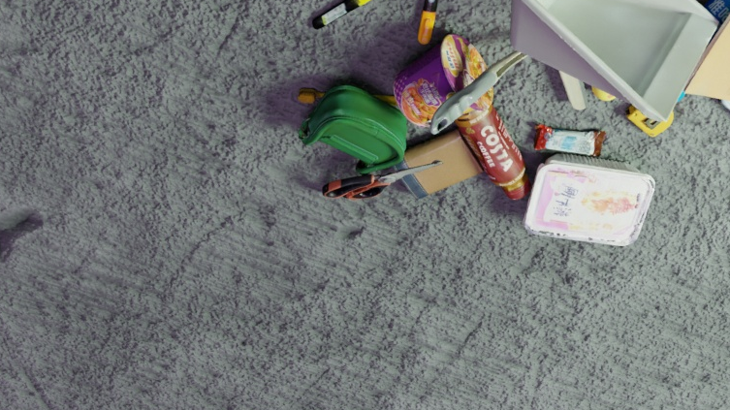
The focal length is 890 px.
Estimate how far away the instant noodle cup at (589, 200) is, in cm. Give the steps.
Edges: (531, 191), (649, 209)
True size ≈ 17.6 cm
Size in the image = sqrt((649 - 531)^2 + (209 - 191)^2) = 119 px
Depth = focal length * true size / size in the image = 890 * 17.6 / 119 = 131.6 cm
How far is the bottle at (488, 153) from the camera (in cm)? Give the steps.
Edges: (471, 111), (524, 196)
True size ≈ 14.4 cm
Size in the image = sqrt((524 - 471)^2 + (196 - 111)^2) = 100 px
Depth = focal length * true size / size in the image = 890 * 14.4 / 100 = 128.2 cm
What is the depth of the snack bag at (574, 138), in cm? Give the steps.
Edges: (534, 136), (603, 144)
True size ≈ 9.9 cm
Size in the image = sqrt((603 - 534)^2 + (144 - 136)^2) = 69 px
Depth = focal length * true size / size in the image = 890 * 9.9 / 69 = 127.7 cm
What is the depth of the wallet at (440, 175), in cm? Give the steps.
Edges: (403, 182), (472, 153)
True size ≈ 11.0 cm
Size in the image = sqrt((472 - 403)^2 + (182 - 153)^2) = 75 px
Depth = focal length * true size / size in the image = 890 * 11.0 / 75 = 130.5 cm
